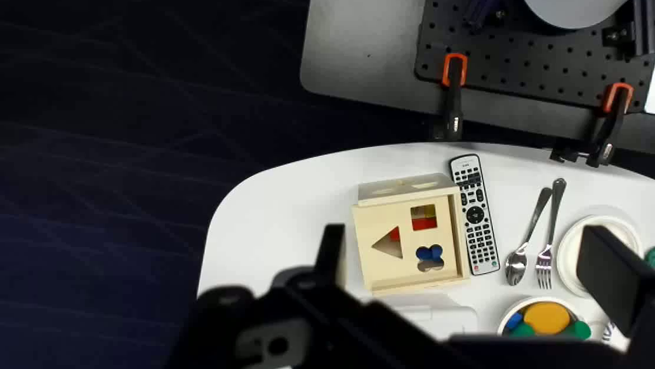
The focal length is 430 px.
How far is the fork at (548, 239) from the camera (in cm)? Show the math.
Actual size ~ 19.3 cm
Edge pixels: (541, 288), (557, 179)
Size in pixels = sqrt((557 - 541)**2 + (288 - 179)**2) = 110 px
Distance from the camera = focal length * actual size / size in pixels = 430 * 19.3 / 110 = 75.4 cm
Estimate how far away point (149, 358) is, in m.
1.57
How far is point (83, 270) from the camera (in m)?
1.50
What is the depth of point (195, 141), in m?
1.44
